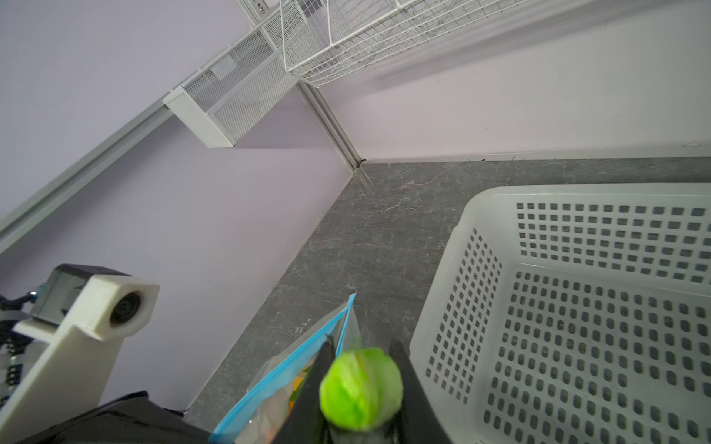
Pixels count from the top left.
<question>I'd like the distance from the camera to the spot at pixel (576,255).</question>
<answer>28.1 cm.</answer>
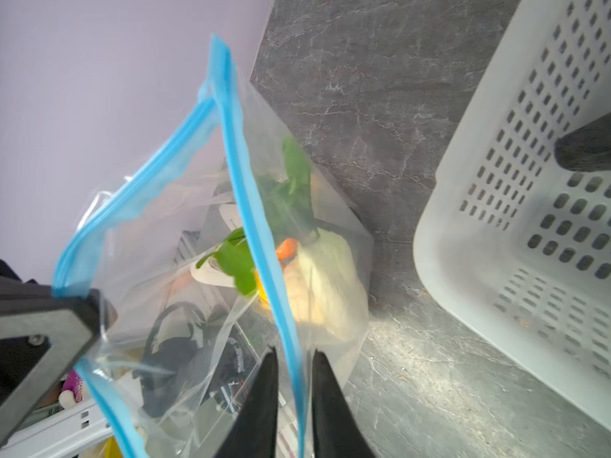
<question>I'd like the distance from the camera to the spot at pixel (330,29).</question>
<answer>35.3 cm.</answer>
